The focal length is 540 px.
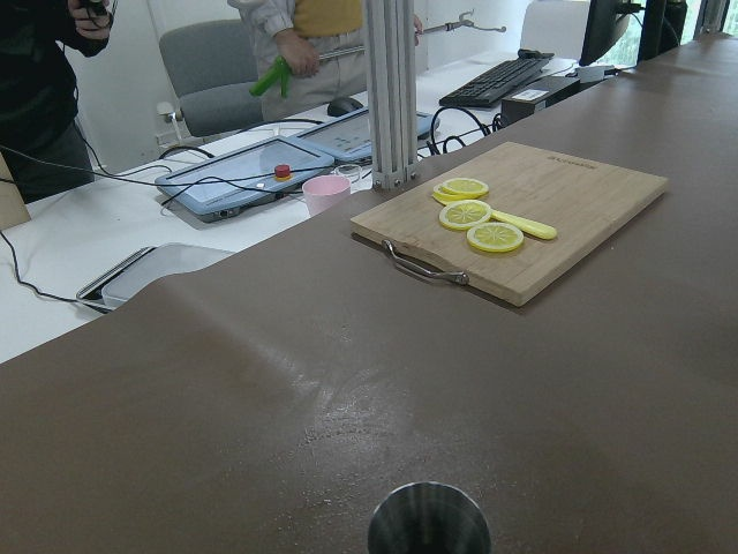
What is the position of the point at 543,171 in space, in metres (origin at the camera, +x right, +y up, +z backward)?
(0.233, 0.145, -0.717)

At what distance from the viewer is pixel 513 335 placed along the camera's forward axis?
0.47m

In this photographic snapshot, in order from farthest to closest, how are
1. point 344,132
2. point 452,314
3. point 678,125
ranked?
point 344,132
point 678,125
point 452,314

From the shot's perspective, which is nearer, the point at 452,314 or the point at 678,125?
the point at 452,314

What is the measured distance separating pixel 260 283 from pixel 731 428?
0.43 m

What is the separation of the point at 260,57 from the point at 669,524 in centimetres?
137.9

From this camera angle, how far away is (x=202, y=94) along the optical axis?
2.29 meters

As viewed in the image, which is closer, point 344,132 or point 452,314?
point 452,314

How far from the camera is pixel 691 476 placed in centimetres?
34.1

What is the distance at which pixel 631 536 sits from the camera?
31.1cm

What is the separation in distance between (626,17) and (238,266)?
3.932 ft

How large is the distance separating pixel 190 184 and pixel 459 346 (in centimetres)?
73.0

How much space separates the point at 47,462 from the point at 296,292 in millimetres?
257

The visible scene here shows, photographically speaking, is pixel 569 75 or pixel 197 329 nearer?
pixel 197 329

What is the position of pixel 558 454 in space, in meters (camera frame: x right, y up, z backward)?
(0.128, -0.118, -0.364)

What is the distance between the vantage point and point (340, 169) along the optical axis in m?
1.05

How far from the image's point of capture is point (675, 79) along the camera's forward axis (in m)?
1.09

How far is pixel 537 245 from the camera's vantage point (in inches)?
22.00

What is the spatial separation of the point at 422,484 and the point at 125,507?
0.24m

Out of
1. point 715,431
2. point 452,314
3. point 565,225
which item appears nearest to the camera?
point 715,431

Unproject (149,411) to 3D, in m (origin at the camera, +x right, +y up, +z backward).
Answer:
(-0.176, -0.105, -0.428)

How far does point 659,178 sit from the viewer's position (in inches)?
26.47

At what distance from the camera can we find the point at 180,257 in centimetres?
76.7
